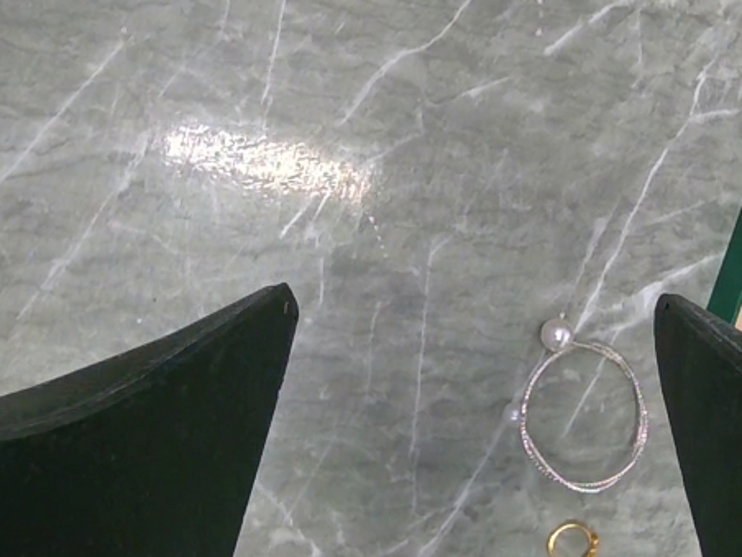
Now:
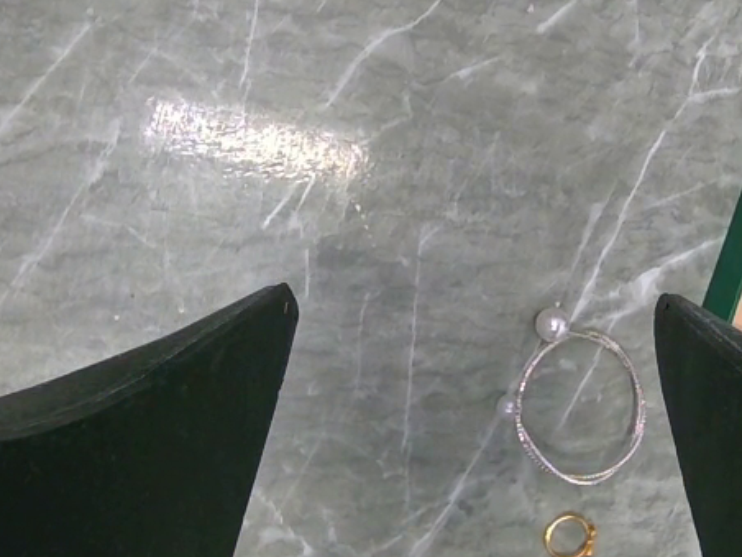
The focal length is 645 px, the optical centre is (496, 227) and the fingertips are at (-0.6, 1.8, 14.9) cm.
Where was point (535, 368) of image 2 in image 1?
[540, 377]
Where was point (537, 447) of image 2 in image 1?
[541, 455]
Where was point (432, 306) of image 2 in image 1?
[441, 315]
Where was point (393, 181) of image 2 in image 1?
[405, 194]
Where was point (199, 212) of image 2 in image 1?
[220, 221]
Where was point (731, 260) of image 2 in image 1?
[731, 275]
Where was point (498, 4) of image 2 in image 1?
[507, 27]
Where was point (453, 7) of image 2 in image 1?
[465, 30]
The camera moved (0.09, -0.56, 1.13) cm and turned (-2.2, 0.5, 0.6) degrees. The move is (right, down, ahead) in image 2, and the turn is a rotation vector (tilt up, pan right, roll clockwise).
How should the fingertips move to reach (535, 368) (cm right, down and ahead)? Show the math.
In image 1: (540, 377)
Lens distortion: small
With the camera's turn undone = (540, 377) rotated by (2.2, -0.5, -0.6) degrees = (535, 351)
Parallax in y = 351 - 368 = -17 px
Pixels from centre = 351 - 227 = 124 px
Depth = (focal length * move down - pixels from centre * move ahead) / parallax = (645 * (-0.56) - 124 * 1.13) / (-17) = (-361.2 - 140.12) / (-17) = -501.32 / (-17) = 29.5 cm
Right of the camera = (x - centre x) * depth / focal length = (535 - 496) * 29.5 / 645 = 1.8 cm
Down from the camera = (y - centre y) * depth / focal length = (368 - 227) * 29.5 / 645 = 6.4 cm
From the fingertips = (right, down, depth) - fingertips = (1.8, 6.4, 29.5) - (-0.6, 1.8, 14.9) = (2.4, 4.6, 14.6) cm
Between the fingers? no
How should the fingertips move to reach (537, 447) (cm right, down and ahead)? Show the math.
In image 1: (541, 455)
Lens distortion: small
With the camera's turn undone = (541, 455) rotated by (2.2, -0.5, -0.6) degrees = (537, 427)
Parallax in y = 427 - 447 = -20 px
Pixels from centre = 427 - 227 = 200 px
Depth = (focal length * move down - pixels from centre * move ahead) / parallax = (645 * (-0.56) - 200 * 1.13) / (-20) = (-361.2 - 226) / (-20) = -587.2 / (-20) = 29.4 cm
Right of the camera = (x - centre x) * depth / focal length = (537 - 496) * 29.4 / 645 = 1.9 cm
Down from the camera = (y - centre y) * depth / focal length = (447 - 227) * 29.4 / 645 = 10.0 cm
From the fingertips = (right, down, depth) - fingertips = (1.9, 10.0, 29.4) - (-0.6, 1.8, 14.9) = (2.5, 8.2, 14.5) cm
Between the fingers? no
